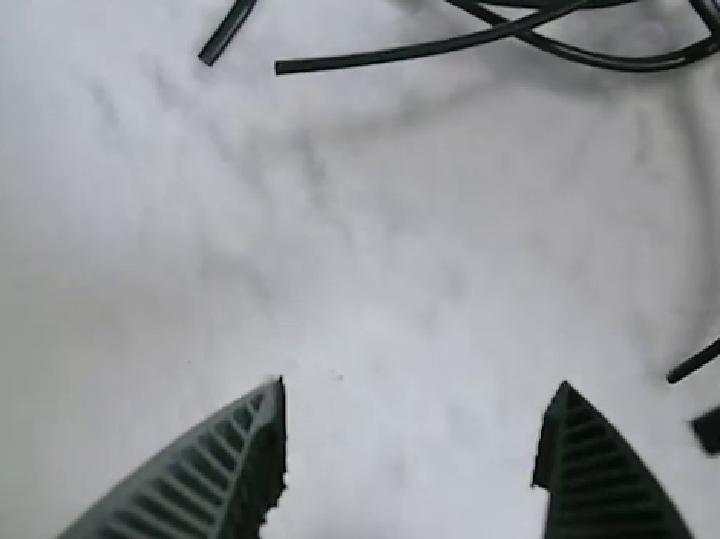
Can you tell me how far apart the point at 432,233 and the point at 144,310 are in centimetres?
9.4

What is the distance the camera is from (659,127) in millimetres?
195

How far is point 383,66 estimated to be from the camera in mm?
202

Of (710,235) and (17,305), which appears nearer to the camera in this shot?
(710,235)

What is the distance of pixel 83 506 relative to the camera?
0.226 metres

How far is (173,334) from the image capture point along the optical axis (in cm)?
21.7

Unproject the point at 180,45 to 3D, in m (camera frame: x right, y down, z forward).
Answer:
(-0.054, -0.068, 0.208)

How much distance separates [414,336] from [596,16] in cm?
10.3

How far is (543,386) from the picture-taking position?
205mm

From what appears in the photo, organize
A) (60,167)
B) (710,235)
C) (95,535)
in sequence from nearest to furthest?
(95,535) < (710,235) < (60,167)

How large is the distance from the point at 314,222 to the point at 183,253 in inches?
1.70

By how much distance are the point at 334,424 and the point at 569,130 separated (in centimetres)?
11.1

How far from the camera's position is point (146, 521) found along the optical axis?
0.089 m

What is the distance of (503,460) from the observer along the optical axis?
209mm

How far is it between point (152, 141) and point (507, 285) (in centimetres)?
11.6

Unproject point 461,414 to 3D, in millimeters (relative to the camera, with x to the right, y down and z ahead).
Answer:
(31, 44, 209)

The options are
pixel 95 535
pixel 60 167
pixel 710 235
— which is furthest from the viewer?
pixel 60 167

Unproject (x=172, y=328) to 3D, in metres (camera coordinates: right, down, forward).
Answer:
(-0.060, 0.019, 0.217)

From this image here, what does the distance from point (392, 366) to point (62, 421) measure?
0.111 metres

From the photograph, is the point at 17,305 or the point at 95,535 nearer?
the point at 95,535

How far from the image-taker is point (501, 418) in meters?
0.208

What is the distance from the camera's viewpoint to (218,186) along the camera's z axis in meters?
0.211
